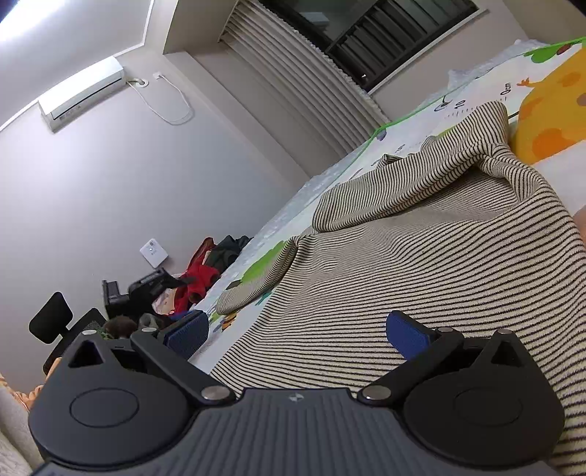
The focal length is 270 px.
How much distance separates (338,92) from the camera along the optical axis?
1.991 m

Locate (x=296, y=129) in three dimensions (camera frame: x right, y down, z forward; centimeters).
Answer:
(-0.9, -110.0, 232.0)

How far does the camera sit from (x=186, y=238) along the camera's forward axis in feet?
5.522

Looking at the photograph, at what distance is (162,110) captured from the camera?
1.784m

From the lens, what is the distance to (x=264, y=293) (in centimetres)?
43.8

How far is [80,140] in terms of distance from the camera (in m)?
1.425

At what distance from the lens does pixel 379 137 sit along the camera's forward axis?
82.9 centimetres

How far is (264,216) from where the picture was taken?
199.1 cm

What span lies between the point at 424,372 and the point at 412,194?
233 millimetres

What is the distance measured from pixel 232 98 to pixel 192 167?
0.806m

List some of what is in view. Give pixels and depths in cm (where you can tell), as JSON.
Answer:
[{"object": "cartoon-print sheet", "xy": [487, 95], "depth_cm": 33.6}, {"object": "black chair", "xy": [55, 322]}]

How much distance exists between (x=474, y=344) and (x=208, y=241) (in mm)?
1653

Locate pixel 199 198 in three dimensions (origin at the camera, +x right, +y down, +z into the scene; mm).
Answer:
(-677, -359, 1785)

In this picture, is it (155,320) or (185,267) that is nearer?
(155,320)

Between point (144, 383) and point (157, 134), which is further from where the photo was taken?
point (157, 134)

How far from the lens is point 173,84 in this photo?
1867mm

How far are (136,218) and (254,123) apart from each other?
1241 millimetres

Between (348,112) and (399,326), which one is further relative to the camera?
(348,112)
